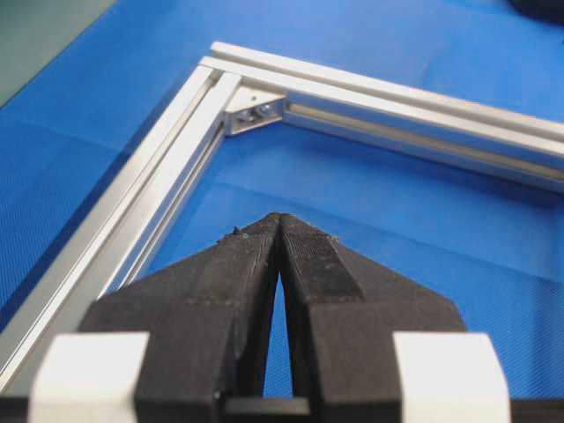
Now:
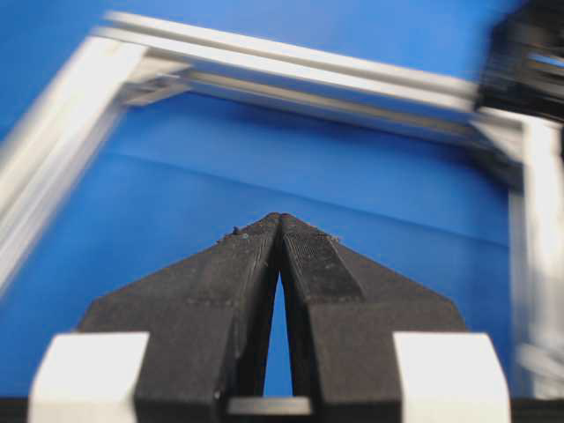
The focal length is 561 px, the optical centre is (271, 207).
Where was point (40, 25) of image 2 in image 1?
[137, 51]
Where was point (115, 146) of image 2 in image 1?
[211, 174]
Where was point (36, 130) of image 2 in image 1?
[142, 157]
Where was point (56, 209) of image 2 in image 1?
[158, 235]
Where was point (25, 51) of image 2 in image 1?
[124, 76]
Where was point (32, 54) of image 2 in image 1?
[130, 79]
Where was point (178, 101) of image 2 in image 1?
[272, 132]
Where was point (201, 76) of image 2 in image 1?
[297, 108]
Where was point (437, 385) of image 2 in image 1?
on the gripper
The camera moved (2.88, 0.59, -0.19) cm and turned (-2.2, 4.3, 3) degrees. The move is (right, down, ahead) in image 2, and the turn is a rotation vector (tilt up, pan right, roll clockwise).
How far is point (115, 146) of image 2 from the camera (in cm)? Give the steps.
In image 1: (211, 174)
Lens distortion: small
With the camera's turn undone = (211, 174) rotated by (2.2, -4.3, -3) degrees = (166, 156)
Disparity in x = 166 - 115 = 51 px
Pixels from centre = 166 - 271 = -105 px
Depth = (focal length * move right - pixels from centre * move ahead) / disparity = (561 * 2.88 - (-105) * (-0.19)) / 51 = (1615.68 - 19.95) / 51 = 1595.73 / 51 = 31.3 cm
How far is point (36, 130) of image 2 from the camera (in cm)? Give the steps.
In image 1: (142, 157)
Lens distortion: small
With the camera's turn undone = (142, 157) rotated by (2.2, -4.3, -3) degrees = (93, 142)
Disparity in x = 93 - 36 = 57 px
Pixels from centre = 93 - 271 = -178 px
Depth = (focal length * move right - pixels from centre * move ahead) / disparity = (561 * 2.88 - (-178) * (-0.19)) / 57 = (1615.68 - 33.82) / 57 = 1581.86 / 57 = 27.8 cm
